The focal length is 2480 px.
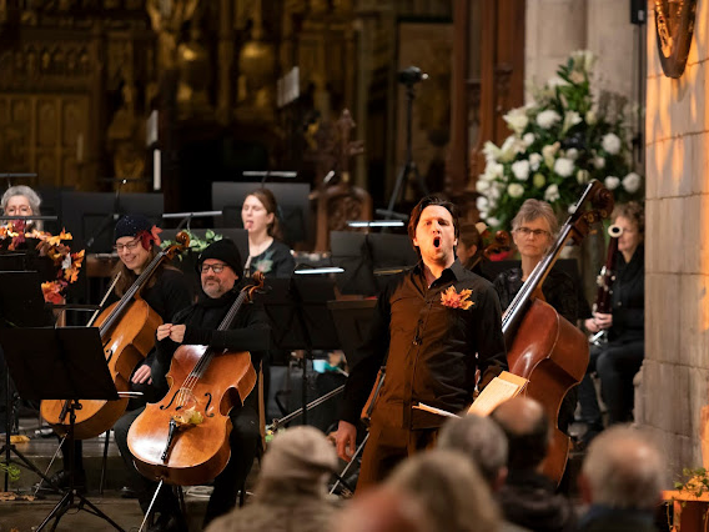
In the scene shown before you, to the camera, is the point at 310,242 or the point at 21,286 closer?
the point at 21,286

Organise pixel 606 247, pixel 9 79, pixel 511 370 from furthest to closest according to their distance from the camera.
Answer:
pixel 9 79 → pixel 606 247 → pixel 511 370

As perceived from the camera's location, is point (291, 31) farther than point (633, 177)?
Yes

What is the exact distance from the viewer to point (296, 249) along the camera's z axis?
22.6 m

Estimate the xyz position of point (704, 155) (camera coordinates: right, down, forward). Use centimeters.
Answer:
(165, -52, 1168)

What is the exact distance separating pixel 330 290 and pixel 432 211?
148 inches

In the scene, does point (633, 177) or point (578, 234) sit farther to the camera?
point (633, 177)

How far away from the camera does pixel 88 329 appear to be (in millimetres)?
10384

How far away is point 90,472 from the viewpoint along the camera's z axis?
1330 centimetres

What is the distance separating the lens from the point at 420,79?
2019cm

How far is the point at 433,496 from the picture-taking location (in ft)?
14.5

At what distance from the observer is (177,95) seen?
28.6 meters

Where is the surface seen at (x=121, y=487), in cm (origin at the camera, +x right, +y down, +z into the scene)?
(-123, 117, 1312)

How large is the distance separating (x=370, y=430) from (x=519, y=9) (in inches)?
485

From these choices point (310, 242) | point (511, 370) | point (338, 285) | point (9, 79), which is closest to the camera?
point (511, 370)

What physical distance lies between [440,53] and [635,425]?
51.2ft

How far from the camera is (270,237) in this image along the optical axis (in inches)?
569

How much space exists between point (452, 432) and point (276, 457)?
44 centimetres

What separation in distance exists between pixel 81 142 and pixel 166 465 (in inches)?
707

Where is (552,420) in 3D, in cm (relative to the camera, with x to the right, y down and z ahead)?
(79, 62, 993)

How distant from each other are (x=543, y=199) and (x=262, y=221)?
10.9ft

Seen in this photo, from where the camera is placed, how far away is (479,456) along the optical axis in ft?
19.4

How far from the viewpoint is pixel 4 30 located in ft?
92.4
